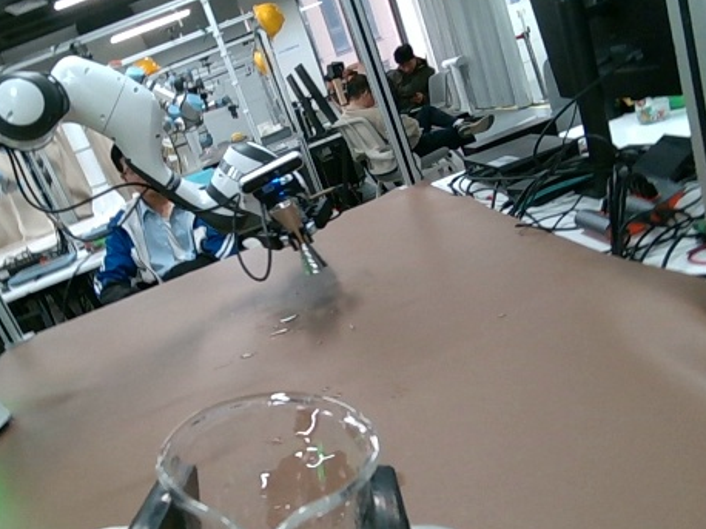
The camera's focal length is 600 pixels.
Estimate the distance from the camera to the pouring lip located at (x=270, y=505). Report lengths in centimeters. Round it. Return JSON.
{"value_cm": 16}

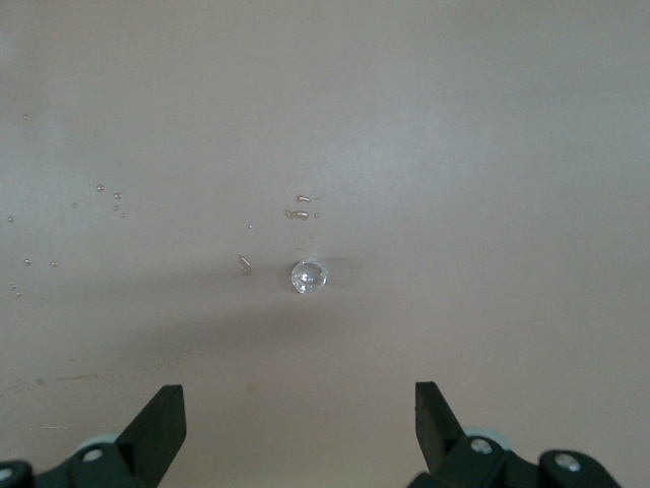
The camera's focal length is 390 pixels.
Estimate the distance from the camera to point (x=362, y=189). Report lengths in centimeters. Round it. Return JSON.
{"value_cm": 62}

